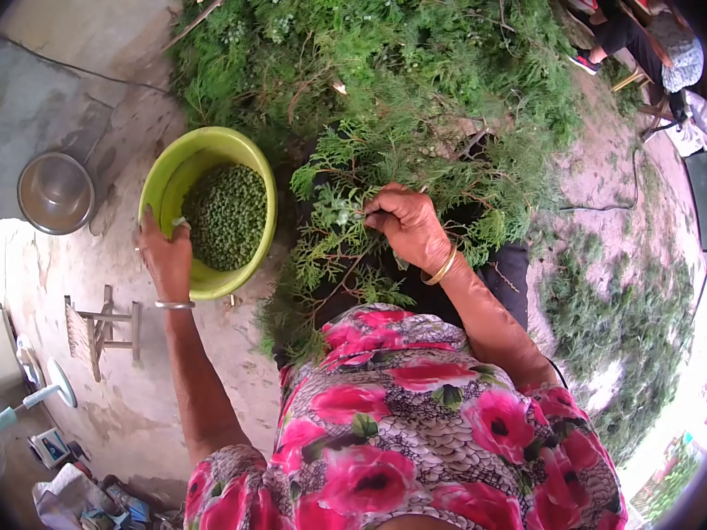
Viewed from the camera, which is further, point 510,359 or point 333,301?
point 333,301

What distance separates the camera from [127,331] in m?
0.835

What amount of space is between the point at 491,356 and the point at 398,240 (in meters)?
0.179

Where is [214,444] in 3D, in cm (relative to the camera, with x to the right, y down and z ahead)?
(-16.2, 21.8, 24.0)

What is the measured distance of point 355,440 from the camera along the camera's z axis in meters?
0.173

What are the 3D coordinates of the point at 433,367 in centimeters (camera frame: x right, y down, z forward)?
(7.8, 9.9, 24.2)

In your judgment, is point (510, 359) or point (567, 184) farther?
point (567, 184)

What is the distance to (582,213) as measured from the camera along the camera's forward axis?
722 millimetres

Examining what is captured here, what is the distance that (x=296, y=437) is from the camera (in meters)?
0.199

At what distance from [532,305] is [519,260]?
1.873ft

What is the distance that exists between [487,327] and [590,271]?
877 mm

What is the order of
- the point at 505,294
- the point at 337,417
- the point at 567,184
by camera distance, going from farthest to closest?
the point at 567,184
the point at 505,294
the point at 337,417

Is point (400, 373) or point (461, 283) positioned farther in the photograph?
point (461, 283)

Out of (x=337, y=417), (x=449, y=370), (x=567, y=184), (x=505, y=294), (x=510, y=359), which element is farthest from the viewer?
(x=567, y=184)

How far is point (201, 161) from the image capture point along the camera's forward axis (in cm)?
71.5

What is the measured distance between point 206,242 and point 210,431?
2.110ft

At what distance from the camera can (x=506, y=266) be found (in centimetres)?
33.5

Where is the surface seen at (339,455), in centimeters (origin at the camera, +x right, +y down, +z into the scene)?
(-0.9, 13.8, 16.1)

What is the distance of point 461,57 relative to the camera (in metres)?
0.626

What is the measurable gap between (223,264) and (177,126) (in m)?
0.573

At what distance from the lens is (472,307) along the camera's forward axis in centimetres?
29.1

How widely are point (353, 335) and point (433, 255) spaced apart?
12.5 centimetres

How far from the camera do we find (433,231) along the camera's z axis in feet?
0.942
